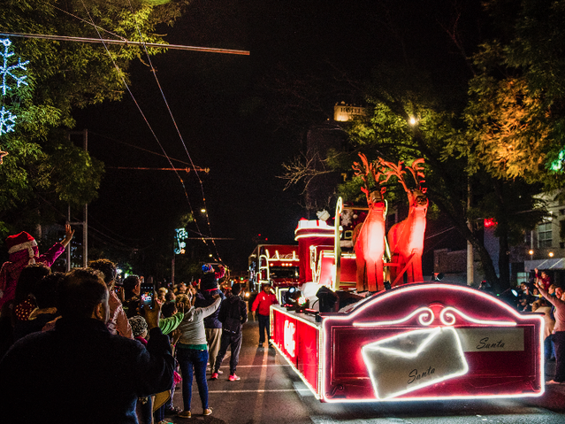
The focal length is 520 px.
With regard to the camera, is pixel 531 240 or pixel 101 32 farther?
pixel 531 240

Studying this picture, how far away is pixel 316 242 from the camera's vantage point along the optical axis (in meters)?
18.3

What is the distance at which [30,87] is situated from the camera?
37.2 feet

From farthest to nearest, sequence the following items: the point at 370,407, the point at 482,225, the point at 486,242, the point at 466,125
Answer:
the point at 486,242 > the point at 482,225 > the point at 466,125 > the point at 370,407

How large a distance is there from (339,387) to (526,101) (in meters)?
10.0

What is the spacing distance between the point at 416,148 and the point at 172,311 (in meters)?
14.3

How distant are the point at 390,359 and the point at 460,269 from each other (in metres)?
29.9

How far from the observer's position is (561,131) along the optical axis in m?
10.6

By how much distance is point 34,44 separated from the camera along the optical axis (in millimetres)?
11229

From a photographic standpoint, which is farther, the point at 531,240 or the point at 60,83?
the point at 531,240

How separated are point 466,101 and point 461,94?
0.43m

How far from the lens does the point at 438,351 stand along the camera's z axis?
650 cm

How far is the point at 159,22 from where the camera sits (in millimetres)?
14896

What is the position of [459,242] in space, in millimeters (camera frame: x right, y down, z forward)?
(12305, 2095, 36054)

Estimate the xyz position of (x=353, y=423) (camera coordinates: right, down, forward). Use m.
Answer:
(0.91, 2.72, 6.69)

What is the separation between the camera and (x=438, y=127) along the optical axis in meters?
18.3

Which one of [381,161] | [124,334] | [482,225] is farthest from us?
[482,225]

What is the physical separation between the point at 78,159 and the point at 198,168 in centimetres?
719

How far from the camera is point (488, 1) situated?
51.9 ft

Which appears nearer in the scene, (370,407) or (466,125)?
(370,407)

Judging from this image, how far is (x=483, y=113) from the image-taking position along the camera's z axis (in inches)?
599

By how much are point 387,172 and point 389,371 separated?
5.22 meters

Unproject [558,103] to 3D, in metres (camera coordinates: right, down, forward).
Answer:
(6.37, -2.51, 11.93)
